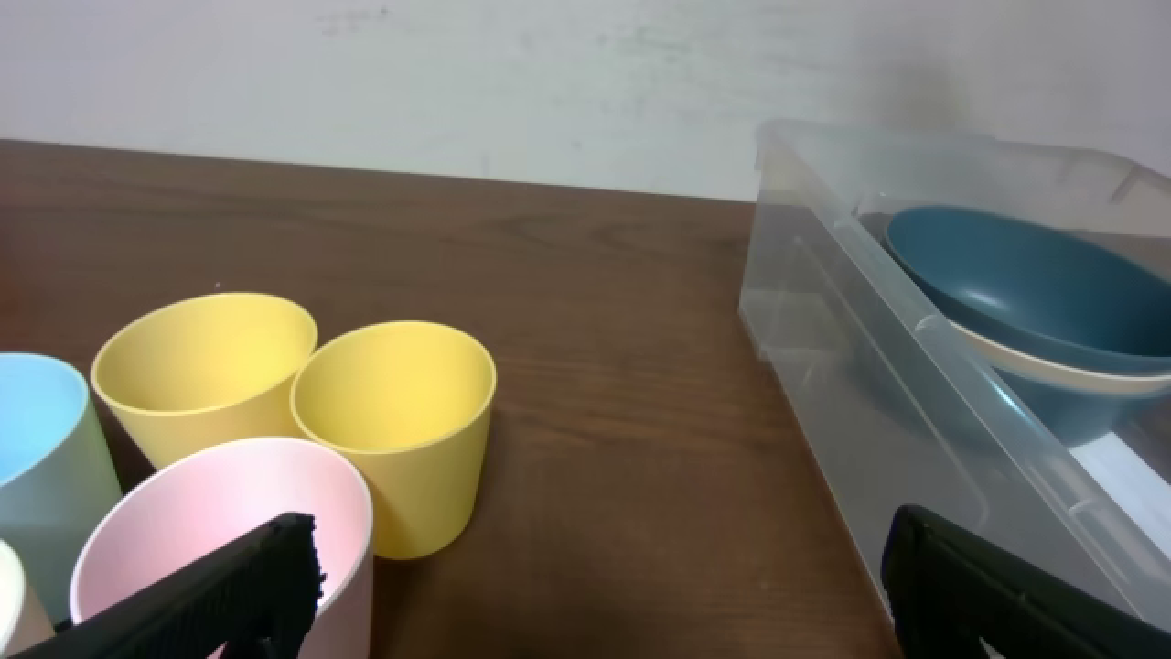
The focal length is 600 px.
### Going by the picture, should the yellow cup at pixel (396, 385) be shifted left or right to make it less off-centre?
right

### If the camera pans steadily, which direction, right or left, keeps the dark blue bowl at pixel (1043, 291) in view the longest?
right

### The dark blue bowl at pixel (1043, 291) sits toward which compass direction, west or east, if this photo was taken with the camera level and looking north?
east

